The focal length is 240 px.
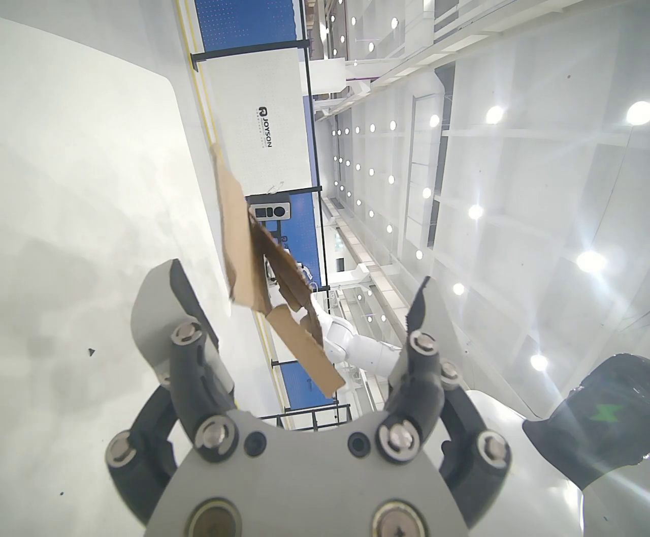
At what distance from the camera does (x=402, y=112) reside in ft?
18.02

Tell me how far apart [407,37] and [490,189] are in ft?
10.18

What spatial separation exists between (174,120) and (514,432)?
2.856 ft

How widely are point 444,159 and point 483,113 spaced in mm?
1171

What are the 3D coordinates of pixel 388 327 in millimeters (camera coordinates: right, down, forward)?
(2124, 1469, 6587)

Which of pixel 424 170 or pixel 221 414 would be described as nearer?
pixel 221 414

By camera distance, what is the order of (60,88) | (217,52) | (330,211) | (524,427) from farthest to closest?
(330,211) > (217,52) > (524,427) > (60,88)

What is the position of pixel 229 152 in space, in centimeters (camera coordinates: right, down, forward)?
(-95.0, -141.8, 281.6)

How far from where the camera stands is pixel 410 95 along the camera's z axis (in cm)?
517.5

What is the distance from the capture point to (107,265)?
0.890ft

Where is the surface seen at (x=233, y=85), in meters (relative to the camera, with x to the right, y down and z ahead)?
(-0.811, -1.977, 2.479)

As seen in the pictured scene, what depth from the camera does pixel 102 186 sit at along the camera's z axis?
10.69 inches

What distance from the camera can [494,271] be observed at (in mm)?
4163

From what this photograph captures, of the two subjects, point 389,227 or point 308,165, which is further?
point 389,227

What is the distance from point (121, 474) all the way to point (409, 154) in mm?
6648

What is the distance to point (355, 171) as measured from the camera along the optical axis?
25.396ft

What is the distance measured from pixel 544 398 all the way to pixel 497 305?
1592mm

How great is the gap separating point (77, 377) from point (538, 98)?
4892mm

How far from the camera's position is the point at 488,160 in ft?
12.70

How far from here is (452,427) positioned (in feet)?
0.23

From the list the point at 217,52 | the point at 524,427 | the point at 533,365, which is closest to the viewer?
the point at 524,427

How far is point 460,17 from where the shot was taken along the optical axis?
10.582 ft

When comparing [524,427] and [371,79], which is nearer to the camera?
[524,427]
